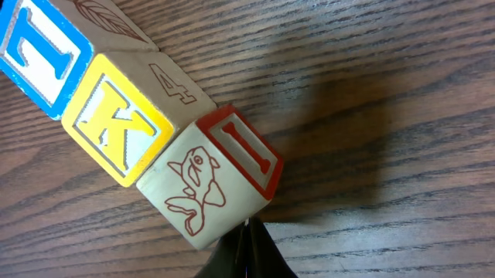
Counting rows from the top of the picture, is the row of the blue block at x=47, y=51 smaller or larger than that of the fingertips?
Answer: smaller
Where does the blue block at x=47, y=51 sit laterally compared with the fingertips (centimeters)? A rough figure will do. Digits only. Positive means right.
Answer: -5
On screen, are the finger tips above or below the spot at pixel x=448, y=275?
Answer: above
